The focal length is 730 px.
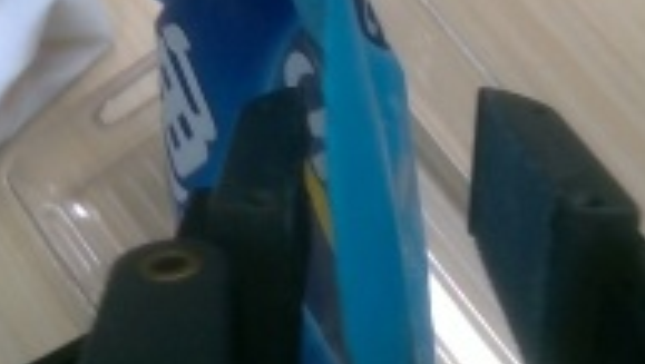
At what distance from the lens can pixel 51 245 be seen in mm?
310

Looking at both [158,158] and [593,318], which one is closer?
[593,318]

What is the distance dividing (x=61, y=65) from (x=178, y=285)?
0.906 ft

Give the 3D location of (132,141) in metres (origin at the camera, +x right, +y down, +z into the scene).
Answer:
(-0.084, -0.018, 0.321)

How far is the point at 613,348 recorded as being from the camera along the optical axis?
76 mm

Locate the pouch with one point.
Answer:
[352,81]

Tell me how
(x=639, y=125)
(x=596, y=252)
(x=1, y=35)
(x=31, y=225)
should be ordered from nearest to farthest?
(x=596, y=252), (x=1, y=35), (x=31, y=225), (x=639, y=125)

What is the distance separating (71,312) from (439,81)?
0.192 m

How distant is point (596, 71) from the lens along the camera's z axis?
352 millimetres

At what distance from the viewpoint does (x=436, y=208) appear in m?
0.332

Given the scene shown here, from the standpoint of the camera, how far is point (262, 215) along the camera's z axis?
7.6 cm

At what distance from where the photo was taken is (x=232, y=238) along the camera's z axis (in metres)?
0.076

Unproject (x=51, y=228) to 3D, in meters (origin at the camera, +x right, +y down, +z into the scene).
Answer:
(-0.115, 0.019, 0.312)

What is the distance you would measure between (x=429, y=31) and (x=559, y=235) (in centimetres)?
28.5

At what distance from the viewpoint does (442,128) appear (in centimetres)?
33.9

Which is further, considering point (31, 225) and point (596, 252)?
point (31, 225)

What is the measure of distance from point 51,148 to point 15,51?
0.054 meters

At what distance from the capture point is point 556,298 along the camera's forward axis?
0.076 metres
